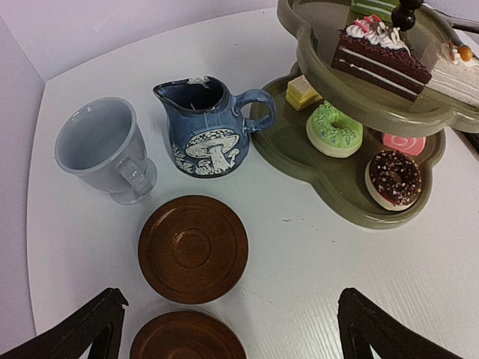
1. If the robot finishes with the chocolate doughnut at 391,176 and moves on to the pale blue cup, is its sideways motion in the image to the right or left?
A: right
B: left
B
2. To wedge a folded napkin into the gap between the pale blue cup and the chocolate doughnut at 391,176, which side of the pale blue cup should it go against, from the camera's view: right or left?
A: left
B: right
B
